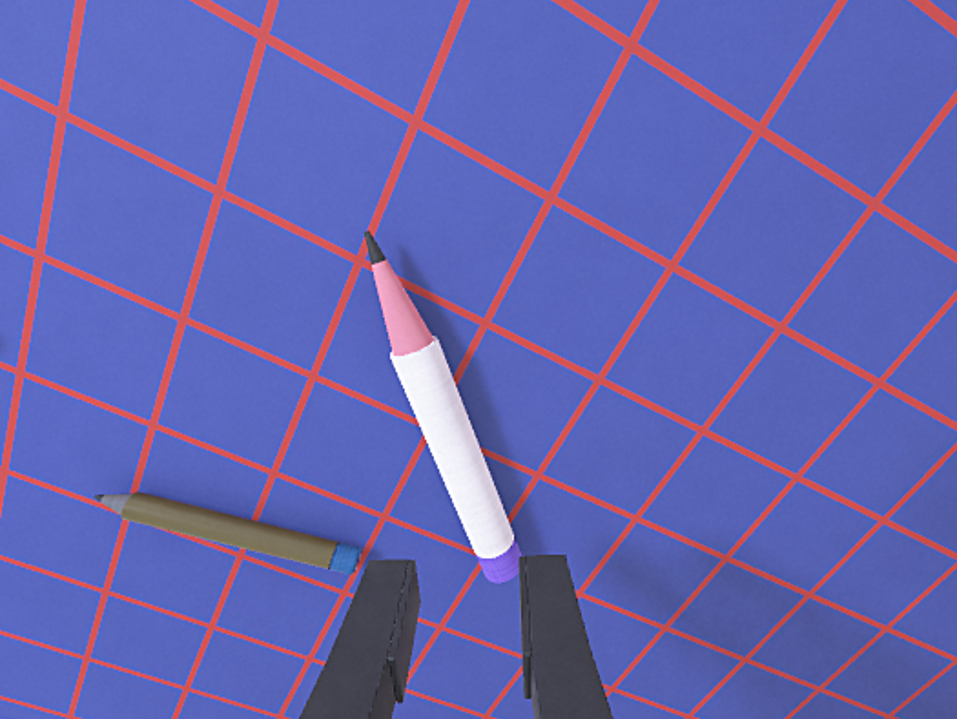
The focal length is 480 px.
What move in the gripper's own frame would carry the fingertips to the marker at pixel (445, 424)?
Answer:
Left by 1.0 cm, then up by 1.4 cm, then forward by 4.7 cm
Say how the jaws should travel, in their own frame, to arrive at the point at (30, 612).
Answer:
Left by 19.0 cm, then down by 8.2 cm, then forward by 5.9 cm
If the hand keeps moving straight where it points, how far until the fingertips are level with the pen at pixel (234, 531)?
Answer:
5.2 cm
At what distance from the camera does the point at (199, 628) appear?
Answer:
20.3 cm
Would the jaws have to travel up or down in the wrist-cam image to be aimed directly at the point at (199, 628)?
Answer:
Down
left/right distance from the fingertips to the point at (199, 628)
Answer:
Left by 12.2 cm
In this wrist-cam shot, is the pen at pixel (234, 531) on the left or the right side of the fingers?
Answer:
Left
